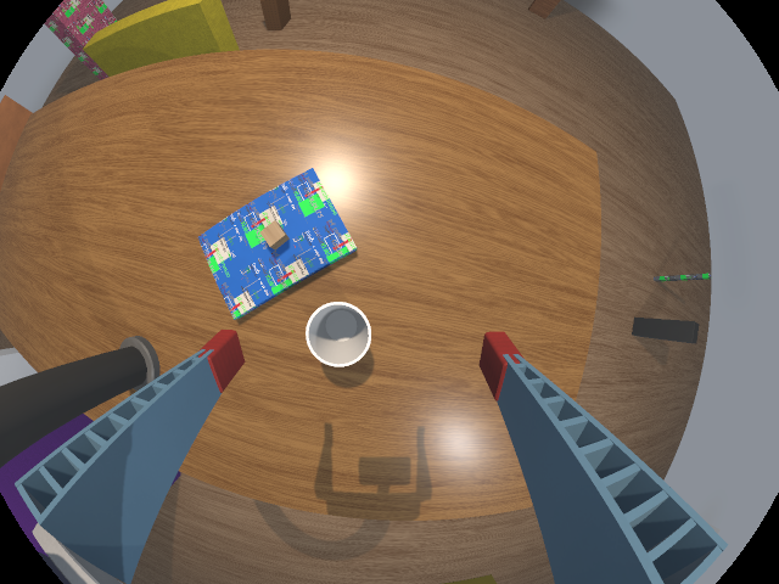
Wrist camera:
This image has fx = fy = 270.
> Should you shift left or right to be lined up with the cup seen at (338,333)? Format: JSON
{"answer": "left"}
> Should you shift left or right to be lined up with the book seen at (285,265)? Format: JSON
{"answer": "left"}
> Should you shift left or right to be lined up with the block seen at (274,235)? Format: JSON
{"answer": "left"}
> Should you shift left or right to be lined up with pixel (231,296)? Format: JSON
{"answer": "left"}
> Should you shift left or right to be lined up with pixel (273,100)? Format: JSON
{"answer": "left"}
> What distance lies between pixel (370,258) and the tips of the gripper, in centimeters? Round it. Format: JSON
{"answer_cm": 26}
